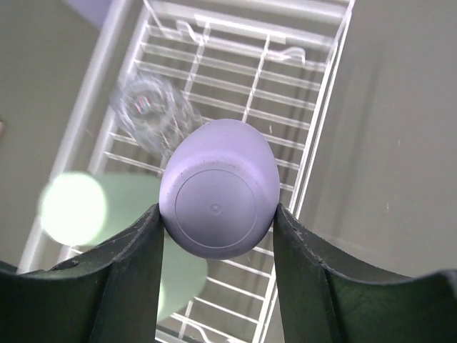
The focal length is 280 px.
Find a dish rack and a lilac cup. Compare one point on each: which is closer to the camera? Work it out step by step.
Dish rack: pixel (259, 67), depth ≈ 40.0 cm
Lilac cup: pixel (219, 196), depth ≈ 12.4 cm
Compare the depths: 12.4 < 40.0
Answer: lilac cup
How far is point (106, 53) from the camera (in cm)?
44.4
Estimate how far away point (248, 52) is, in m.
0.405
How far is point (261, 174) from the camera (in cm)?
12.6
